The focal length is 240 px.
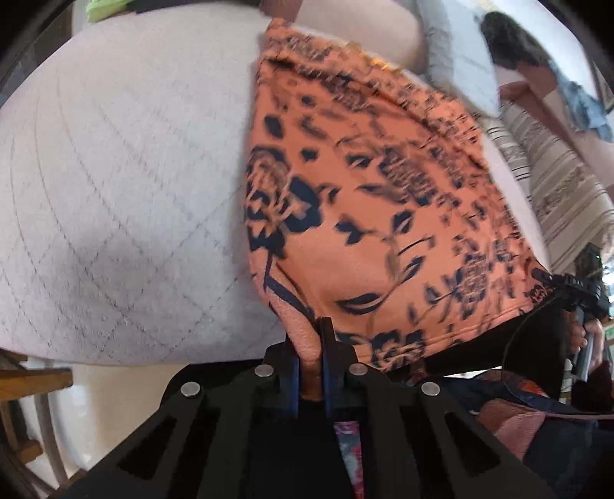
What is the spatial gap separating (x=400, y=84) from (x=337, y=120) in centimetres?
24.3

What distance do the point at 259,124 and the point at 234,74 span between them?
108 mm

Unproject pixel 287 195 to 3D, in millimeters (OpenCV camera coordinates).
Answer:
(-10, -36, 121)

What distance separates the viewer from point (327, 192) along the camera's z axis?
132 millimetres

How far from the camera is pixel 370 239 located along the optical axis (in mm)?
136

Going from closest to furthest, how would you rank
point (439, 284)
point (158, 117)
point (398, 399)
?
point (398, 399)
point (158, 117)
point (439, 284)

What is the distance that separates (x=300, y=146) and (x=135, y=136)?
118 millimetres

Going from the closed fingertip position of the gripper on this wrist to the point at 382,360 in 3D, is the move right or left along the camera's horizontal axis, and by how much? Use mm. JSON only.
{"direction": "right", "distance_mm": 49}

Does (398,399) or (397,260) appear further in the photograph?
(397,260)

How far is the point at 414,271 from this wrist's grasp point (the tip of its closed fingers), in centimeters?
8.2

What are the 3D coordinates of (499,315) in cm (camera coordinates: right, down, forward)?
(24.6, 6.7, 22.0)

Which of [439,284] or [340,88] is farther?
[340,88]

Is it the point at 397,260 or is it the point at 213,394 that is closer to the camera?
the point at 213,394

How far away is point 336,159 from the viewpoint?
14.6 centimetres

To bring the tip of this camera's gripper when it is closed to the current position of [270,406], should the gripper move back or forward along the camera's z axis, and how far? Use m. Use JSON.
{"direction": "back", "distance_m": 0.068}

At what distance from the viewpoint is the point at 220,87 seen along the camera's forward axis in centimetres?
15.5

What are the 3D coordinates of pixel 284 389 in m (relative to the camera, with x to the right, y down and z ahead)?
(-0.007, 0.041, 0.069)

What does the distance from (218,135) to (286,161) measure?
56 millimetres

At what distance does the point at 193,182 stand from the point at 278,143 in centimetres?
5.6

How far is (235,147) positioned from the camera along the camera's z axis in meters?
0.14

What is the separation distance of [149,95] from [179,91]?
0.03 meters

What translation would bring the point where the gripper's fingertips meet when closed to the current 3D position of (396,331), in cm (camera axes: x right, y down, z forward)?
(5.8, 0.9, 0.9)

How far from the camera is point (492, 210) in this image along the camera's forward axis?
0.833ft

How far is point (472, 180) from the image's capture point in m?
0.24

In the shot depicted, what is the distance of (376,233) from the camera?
14.0 cm

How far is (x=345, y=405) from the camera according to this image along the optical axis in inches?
2.45

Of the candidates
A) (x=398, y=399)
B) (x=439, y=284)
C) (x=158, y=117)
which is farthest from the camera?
(x=439, y=284)
